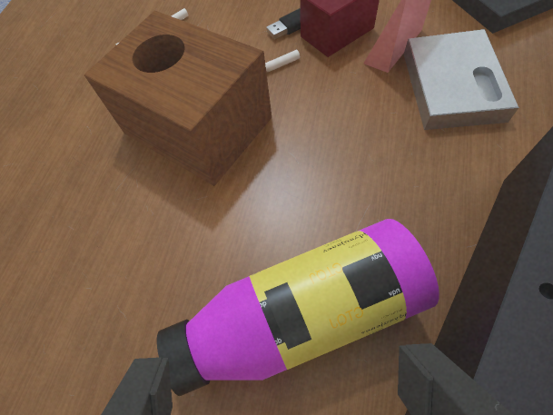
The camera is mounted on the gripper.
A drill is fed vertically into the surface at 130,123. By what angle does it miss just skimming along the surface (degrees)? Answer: 0
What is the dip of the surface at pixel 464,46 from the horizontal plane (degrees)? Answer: 0
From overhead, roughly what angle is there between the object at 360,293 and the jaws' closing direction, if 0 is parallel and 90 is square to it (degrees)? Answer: 18
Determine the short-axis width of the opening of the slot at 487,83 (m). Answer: 0.011
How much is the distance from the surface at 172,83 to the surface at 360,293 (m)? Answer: 0.146
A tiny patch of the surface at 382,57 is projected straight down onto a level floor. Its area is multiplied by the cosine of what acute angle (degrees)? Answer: 90
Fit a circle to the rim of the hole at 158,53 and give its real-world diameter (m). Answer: 0.032
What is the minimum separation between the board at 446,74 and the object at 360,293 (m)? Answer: 0.084
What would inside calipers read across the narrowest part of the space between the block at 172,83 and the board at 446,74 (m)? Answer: 0.095
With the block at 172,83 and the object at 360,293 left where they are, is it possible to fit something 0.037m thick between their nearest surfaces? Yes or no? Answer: Yes
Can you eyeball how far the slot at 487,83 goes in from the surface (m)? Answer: 0.005
